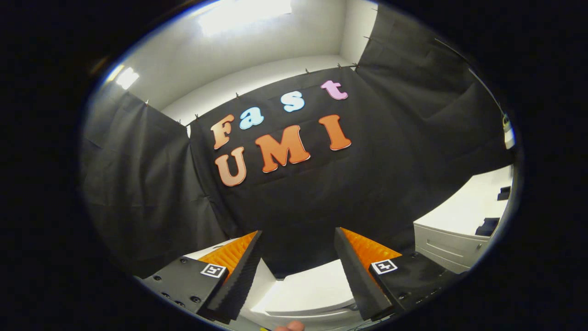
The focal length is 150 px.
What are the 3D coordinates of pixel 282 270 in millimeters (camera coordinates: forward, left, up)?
(977, 128, -922)

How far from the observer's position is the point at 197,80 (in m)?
1.985

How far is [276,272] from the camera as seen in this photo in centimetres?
97.9

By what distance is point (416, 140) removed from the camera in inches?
37.74

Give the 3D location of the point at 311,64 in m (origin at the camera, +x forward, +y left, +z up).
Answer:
(2.019, -0.238, 2.207)

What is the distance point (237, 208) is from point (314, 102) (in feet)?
4.035

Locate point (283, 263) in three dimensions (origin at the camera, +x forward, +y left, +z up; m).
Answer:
(0.988, 0.117, -0.835)

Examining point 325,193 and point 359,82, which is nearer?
point 325,193

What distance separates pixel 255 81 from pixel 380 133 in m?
2.181

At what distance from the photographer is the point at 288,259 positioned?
3.247ft

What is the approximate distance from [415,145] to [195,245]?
6.599 ft

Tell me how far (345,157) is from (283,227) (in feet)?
2.450

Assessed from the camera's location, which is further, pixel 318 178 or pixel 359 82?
pixel 359 82

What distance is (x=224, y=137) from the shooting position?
1262mm

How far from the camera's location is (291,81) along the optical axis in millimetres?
1352

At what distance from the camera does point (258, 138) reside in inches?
46.81

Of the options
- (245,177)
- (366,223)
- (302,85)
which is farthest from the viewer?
(302,85)

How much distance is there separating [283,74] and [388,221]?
2.689m

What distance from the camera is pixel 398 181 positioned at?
3.125 feet

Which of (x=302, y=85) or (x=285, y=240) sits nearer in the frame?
(x=285, y=240)

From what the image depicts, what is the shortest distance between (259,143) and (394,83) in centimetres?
150.1

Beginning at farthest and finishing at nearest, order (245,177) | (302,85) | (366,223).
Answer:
(302,85)
(245,177)
(366,223)

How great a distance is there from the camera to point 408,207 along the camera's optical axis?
899 millimetres
